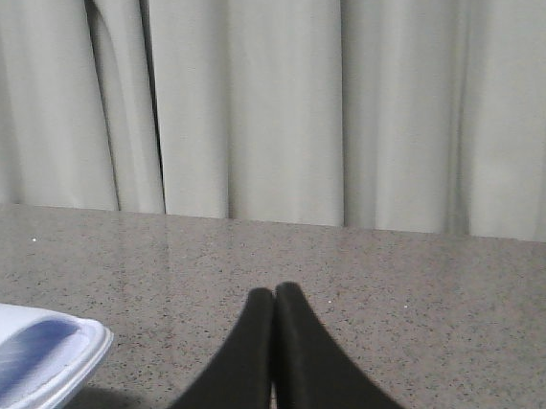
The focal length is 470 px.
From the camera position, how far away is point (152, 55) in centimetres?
62.7

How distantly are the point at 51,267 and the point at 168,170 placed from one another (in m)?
0.207

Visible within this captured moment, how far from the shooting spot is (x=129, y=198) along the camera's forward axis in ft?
2.331

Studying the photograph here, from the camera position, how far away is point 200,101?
0.630 meters

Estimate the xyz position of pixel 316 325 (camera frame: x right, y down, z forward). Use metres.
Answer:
(0.009, 0.024, 0.092)

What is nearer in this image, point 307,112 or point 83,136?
point 307,112

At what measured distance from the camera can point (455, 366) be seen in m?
0.374

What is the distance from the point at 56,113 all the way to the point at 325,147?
392 millimetres

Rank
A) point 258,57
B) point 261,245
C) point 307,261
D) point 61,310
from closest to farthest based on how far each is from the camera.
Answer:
point 61,310, point 307,261, point 261,245, point 258,57

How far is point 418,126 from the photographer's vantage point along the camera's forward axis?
1.957ft

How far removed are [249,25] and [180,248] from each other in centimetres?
30.6

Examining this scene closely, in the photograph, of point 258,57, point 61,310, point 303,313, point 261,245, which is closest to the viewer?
point 303,313

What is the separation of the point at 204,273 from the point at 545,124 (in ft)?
1.451

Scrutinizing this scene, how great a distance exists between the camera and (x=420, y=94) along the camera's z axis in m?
0.585

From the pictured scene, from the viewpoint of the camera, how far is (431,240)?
60.5 centimetres

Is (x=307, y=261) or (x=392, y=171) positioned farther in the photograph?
(x=392, y=171)

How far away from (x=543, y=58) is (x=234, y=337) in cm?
59.4

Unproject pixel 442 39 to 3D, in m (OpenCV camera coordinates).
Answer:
(0.205, -0.200, 0.568)

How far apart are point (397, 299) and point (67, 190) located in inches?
20.41

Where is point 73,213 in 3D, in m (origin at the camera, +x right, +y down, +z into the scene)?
(-0.294, 0.013, 0.698)

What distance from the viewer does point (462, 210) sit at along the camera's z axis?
638 millimetres

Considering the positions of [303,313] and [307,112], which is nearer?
[303,313]

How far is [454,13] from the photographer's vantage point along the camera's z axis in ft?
1.851
